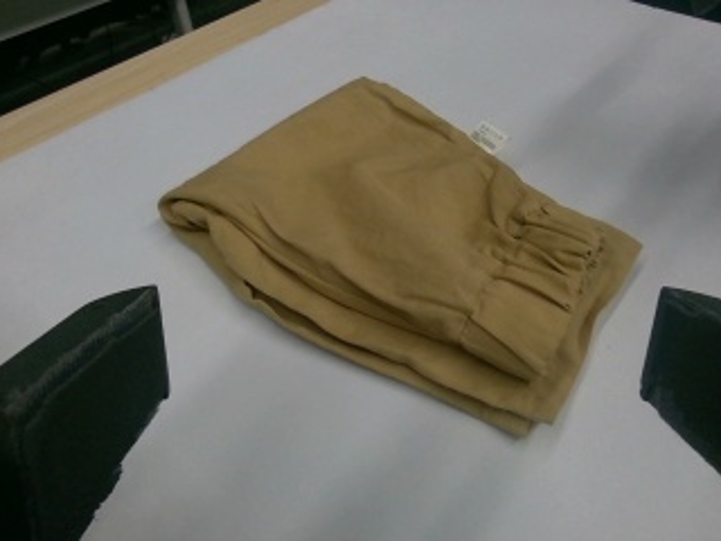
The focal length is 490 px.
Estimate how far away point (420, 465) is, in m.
0.204
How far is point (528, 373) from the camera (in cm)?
20.5
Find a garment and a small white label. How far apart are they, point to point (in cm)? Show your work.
Garment: at (366, 226), depth: about 25.5 cm
Small white label: at (487, 136), depth: about 30.8 cm
Difference across the image: about 9.9 cm
Depth difference = 30.8 - 25.5 = 5.3 cm
Distance = sqrt(difference across the image^2 + depth difference^2) = sqrt(9.9^2 + 5.3^2) = 11.2 cm
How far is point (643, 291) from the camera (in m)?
0.258
